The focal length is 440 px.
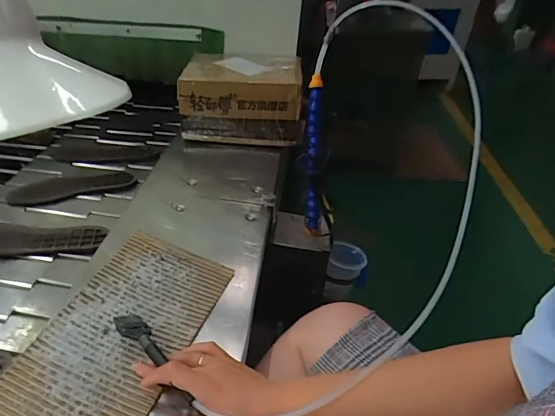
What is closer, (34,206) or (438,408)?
(438,408)

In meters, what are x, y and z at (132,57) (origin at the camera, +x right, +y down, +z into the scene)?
(-0.382, -0.393, 1.116)

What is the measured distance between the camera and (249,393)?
415 millimetres

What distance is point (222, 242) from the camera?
69.8cm

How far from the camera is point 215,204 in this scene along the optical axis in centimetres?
76.8

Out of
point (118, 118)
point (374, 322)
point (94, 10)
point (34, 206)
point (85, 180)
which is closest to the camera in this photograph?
point (374, 322)

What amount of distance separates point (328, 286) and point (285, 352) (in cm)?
33.3

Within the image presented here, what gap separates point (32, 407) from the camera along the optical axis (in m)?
0.40

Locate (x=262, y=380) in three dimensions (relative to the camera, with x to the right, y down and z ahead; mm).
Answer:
(-17, 175, 441)

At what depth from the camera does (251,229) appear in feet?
2.35

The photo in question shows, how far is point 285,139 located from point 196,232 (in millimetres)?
360

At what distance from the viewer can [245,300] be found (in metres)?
0.75

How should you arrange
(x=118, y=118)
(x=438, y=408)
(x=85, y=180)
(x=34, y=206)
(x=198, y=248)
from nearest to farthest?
(x=438, y=408), (x=198, y=248), (x=34, y=206), (x=85, y=180), (x=118, y=118)

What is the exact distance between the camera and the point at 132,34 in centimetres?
108.2

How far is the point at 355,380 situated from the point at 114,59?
1024 millimetres

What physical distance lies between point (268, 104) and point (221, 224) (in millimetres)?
336

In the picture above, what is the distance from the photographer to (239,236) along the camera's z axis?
2.303 feet

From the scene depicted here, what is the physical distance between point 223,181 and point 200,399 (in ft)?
1.61

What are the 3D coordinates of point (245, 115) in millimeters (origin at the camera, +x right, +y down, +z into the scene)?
(-74, -197, 945)

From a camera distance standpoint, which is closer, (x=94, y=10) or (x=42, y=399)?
(x=42, y=399)

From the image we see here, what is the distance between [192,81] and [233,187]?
258 mm

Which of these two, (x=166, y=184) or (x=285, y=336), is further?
(x=166, y=184)

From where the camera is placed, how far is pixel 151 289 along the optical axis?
0.56m
